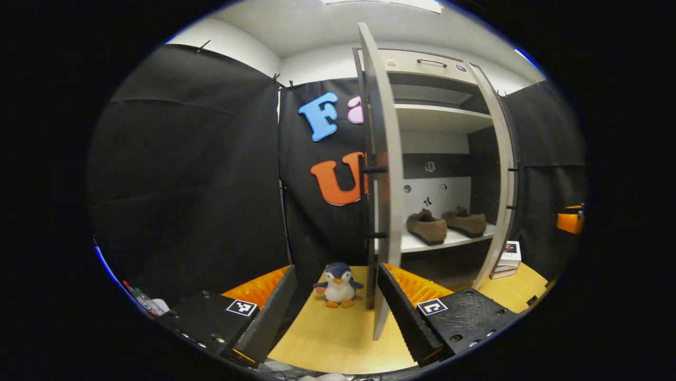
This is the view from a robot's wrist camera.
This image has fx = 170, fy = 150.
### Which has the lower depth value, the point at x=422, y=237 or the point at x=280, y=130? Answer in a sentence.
In the depth comparison of the point at x=422, y=237 and the point at x=280, y=130, the closer one is the point at x=422, y=237.

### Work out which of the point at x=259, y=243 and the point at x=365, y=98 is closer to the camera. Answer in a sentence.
In this photo, of the point at x=259, y=243 and the point at x=365, y=98, the one closer to the camera is the point at x=365, y=98.

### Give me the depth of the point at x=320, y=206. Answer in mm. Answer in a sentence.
The estimated depth of the point at x=320, y=206 from the camera is 1121 millimetres.

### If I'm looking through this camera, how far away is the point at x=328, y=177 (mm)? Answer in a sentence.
The point at x=328, y=177 is at a depth of 1096 millimetres.

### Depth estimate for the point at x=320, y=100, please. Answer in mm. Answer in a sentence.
Along the camera's viewing axis, the point at x=320, y=100 is 1062 millimetres out.

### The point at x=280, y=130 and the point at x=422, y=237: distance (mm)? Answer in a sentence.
A straight line from the point at x=280, y=130 to the point at x=422, y=237 would be 1148 millimetres long.

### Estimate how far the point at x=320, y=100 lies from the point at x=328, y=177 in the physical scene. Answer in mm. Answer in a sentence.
From the point at x=328, y=177 to the point at x=320, y=100 it is 653 millimetres.

